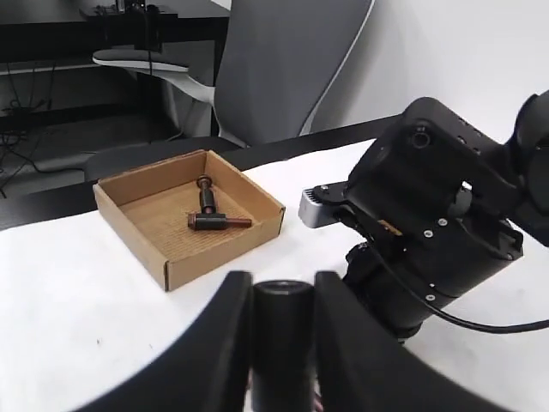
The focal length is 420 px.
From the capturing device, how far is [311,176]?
0.61 meters

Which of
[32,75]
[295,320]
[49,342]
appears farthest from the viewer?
[32,75]

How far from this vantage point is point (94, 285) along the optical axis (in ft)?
1.33

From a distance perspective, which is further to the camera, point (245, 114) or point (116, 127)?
point (116, 127)

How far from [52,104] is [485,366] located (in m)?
2.31

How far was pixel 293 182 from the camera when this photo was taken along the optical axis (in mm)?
595

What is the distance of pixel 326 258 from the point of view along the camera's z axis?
0.47m

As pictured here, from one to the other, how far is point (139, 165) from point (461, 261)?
102.9 cm

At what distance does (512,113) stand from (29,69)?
2.62 metres

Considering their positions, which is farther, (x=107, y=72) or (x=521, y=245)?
(x=107, y=72)

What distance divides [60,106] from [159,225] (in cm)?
198.4

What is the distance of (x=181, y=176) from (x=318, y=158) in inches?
8.75

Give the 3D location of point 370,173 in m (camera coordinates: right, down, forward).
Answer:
(0.056, -0.008, 0.248)

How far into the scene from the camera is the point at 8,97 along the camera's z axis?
2203 millimetres

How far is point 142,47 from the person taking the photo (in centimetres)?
122.6

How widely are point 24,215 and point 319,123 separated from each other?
2.659ft

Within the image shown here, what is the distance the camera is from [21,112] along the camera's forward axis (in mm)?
2051

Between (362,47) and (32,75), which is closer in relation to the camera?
(362,47)

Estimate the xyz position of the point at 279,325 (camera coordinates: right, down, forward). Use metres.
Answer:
(0.001, 0.033, 0.102)

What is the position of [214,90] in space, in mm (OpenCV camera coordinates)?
(-180, -290, 1266)

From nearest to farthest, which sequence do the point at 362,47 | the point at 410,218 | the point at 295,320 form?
1. the point at 295,320
2. the point at 410,218
3. the point at 362,47

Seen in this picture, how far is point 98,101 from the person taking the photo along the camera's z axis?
2252 millimetres

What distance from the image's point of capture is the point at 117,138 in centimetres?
206.5
